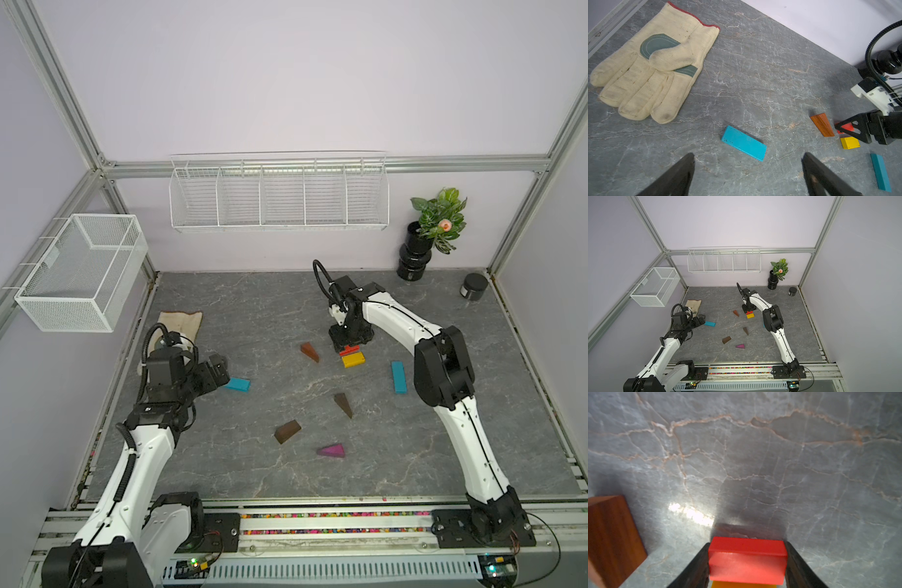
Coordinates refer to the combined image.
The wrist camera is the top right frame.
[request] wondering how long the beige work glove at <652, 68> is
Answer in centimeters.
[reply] around 25 cm
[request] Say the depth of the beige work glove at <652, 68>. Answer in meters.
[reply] around 0.20 m
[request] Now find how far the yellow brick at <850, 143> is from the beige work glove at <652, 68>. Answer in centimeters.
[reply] around 51 cm
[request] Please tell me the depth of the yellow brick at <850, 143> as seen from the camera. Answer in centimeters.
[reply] around 32 cm
